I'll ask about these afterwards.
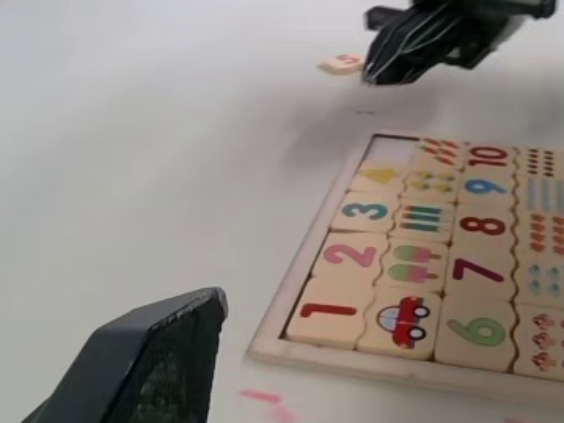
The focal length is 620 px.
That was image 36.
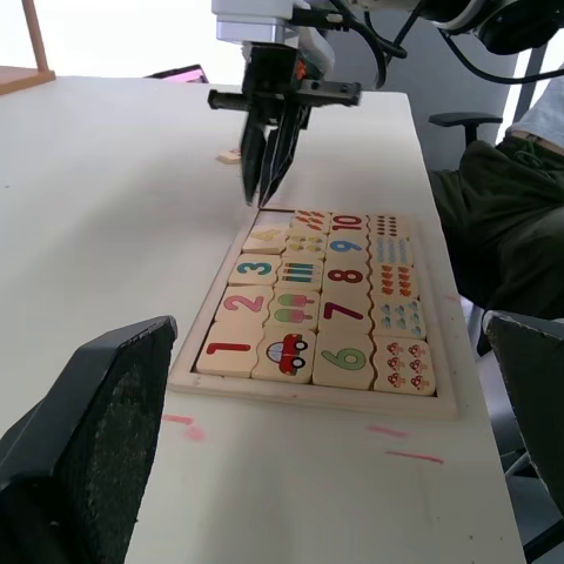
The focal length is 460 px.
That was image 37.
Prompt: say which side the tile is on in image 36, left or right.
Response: right

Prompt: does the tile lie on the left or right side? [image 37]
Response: right

